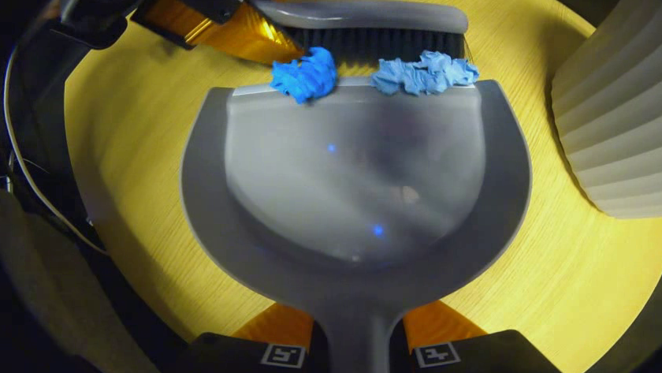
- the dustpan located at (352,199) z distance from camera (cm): 16
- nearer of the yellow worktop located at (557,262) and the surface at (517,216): surface at (517,216)
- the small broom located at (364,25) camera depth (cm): 13
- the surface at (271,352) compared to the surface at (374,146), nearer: surface at (271,352)
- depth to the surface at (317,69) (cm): 16
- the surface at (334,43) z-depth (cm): 16
